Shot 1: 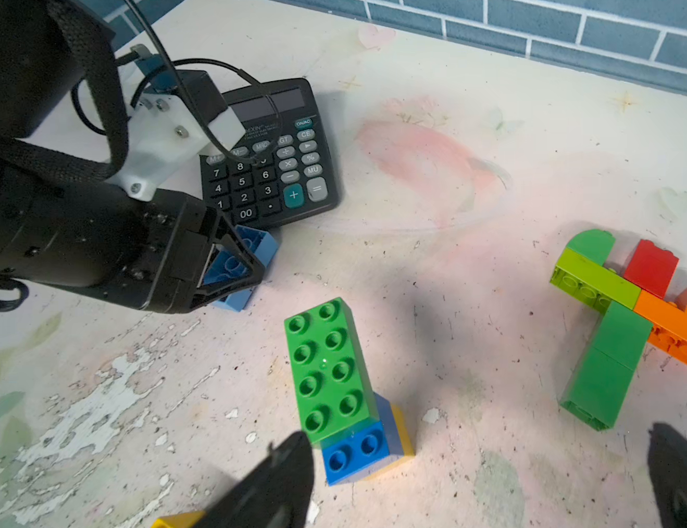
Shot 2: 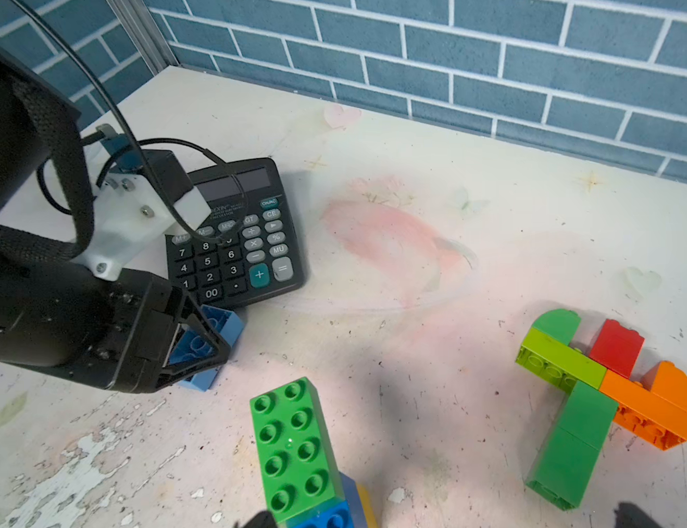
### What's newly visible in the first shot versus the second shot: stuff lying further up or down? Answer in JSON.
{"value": "down"}

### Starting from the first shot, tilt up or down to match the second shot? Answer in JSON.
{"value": "up"}

